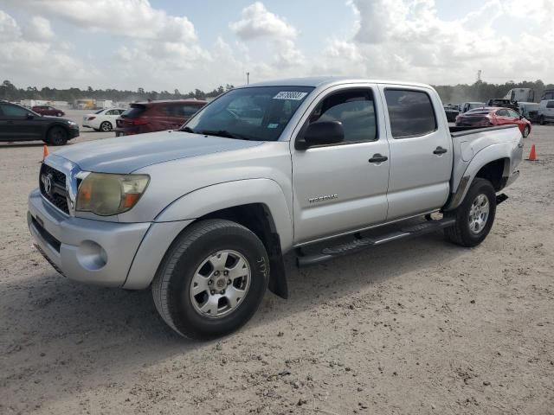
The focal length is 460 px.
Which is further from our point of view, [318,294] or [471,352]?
[318,294]

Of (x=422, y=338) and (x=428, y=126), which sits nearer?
(x=422, y=338)

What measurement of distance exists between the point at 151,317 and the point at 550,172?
10941 mm

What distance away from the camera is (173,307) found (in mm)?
3059

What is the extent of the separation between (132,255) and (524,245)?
475 cm

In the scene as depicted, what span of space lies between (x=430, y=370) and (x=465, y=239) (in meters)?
2.72

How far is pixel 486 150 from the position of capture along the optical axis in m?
5.26

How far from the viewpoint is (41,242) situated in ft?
11.1

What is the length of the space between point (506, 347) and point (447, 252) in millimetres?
2125

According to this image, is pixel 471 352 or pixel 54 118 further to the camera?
pixel 54 118

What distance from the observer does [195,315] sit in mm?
3162

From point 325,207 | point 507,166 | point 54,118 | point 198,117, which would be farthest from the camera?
point 54,118

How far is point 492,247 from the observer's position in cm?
553

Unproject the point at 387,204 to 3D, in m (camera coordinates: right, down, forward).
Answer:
(1.03, -0.03, 4.33)

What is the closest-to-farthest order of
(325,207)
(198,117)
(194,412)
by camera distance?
(194,412)
(325,207)
(198,117)

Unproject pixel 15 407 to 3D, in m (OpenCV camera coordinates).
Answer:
(-1.48, 1.14, 2.62)

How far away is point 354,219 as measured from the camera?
13.4 ft

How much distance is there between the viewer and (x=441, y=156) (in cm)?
482

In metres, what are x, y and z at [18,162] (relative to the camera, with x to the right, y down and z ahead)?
(-6.81, -1.20, 12.19)

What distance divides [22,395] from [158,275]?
1036mm

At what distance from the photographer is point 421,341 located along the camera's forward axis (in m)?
3.36

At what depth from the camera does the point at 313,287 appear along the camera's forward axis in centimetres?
434

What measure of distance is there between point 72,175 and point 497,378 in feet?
10.1
